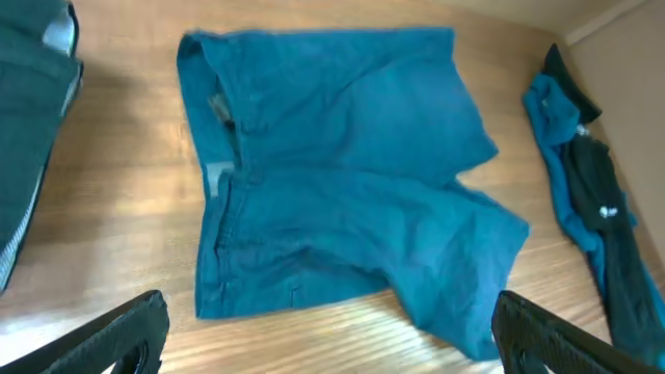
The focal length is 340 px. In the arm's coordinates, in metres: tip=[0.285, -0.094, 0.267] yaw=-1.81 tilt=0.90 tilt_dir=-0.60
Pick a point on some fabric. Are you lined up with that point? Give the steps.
Fabric: pixel (336, 124)
Going straight down, the gripper lands at: (218, 311)
Offset right in the picture ~ 0.120 m
Offset up in the picture ~ 0.236 m
Picture right, in the arm's axes = (cos(yaw), sin(yaw)) = (cos(-1.81), sin(-1.81)) = (-0.237, -0.972)
Picture up, in the arm's axes = (-sin(yaw), cos(yaw)) = (0.972, -0.237)
Move = offset right * picture right + offset up * picture up = 0.120 * (-0.237, -0.972) + 0.236 * (0.972, -0.237) = (0.201, -0.173) m
Target = tip + move = (0.285, -0.094) + (0.201, -0.173) = (0.486, -0.267) m
Length of the move = sqrt(0.201**2 + (-0.173)**2) = 0.265 m
Lined up (within 0.02 m)? 0.265 >= 0.02, so no
